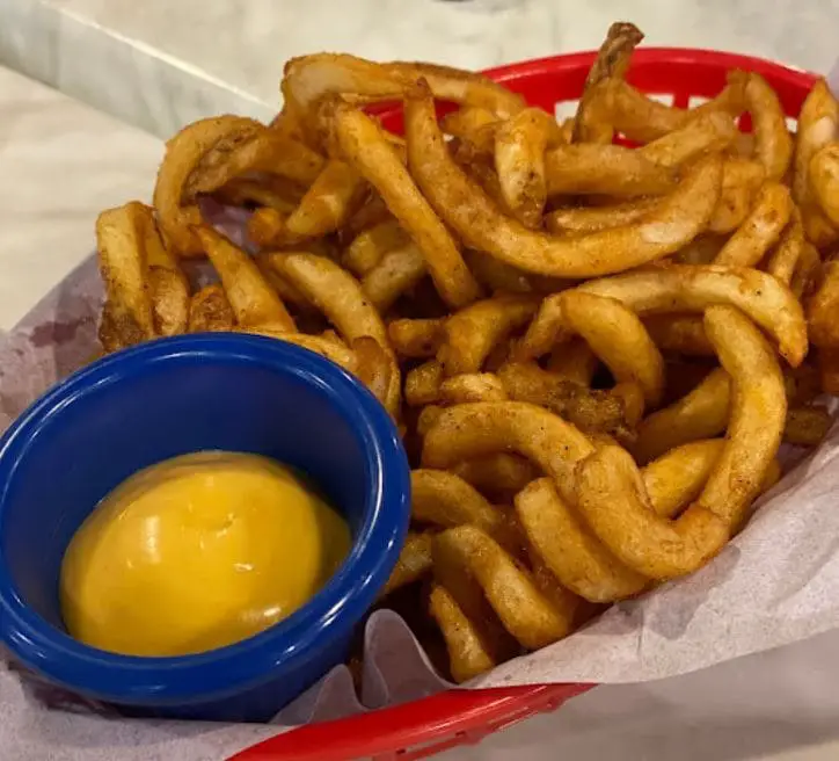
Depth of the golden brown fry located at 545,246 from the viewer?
The camera is 30.9cm from the golden brown fry located at 545,246.
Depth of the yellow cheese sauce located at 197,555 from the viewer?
The camera is 28.3cm from the yellow cheese sauce located at 197,555.
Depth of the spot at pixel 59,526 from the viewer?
The camera is 29.8cm from the spot at pixel 59,526.
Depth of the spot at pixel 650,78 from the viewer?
The camera is 41.1cm from the spot at pixel 650,78.
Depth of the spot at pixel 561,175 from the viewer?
The camera is 32.3cm from the spot at pixel 561,175.
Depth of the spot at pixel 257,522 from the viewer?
The camera is 28.9cm from the spot at pixel 257,522.
